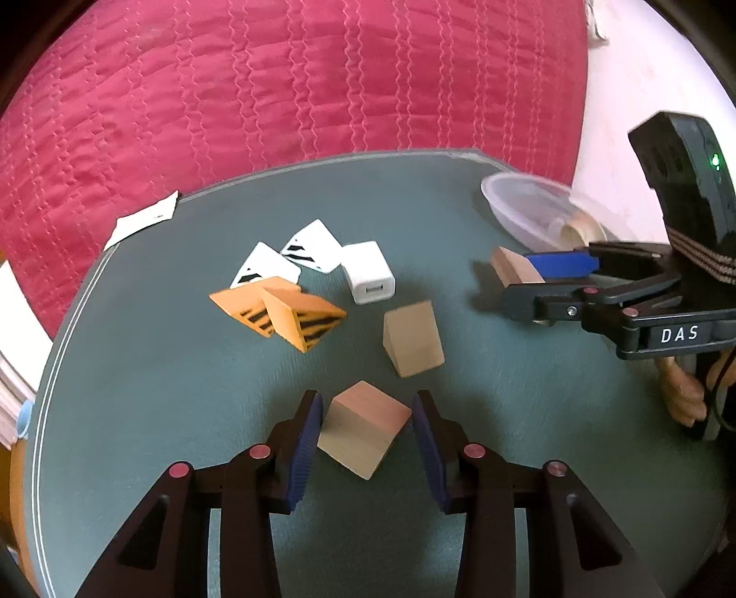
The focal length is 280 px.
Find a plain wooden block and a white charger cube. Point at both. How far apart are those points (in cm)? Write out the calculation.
Plain wooden block: pixel (364, 430), depth ≈ 10.5 cm
White charger cube: pixel (368, 272), depth ≈ 19.4 cm
Offset across the image ≈ 7.8 cm
Depth offset = 19.4 − 10.5 = 8.9 cm
Total distance = √(offset across the image² + depth offset²) = √(7.8² + 8.9²) = 11.8 cm
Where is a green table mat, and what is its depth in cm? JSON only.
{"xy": [184, 414], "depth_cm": 14.3}
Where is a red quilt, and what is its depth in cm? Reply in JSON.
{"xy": [276, 92], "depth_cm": 35.3}
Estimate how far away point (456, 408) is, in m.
0.15
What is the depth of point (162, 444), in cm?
12.8
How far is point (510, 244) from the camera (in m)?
0.26
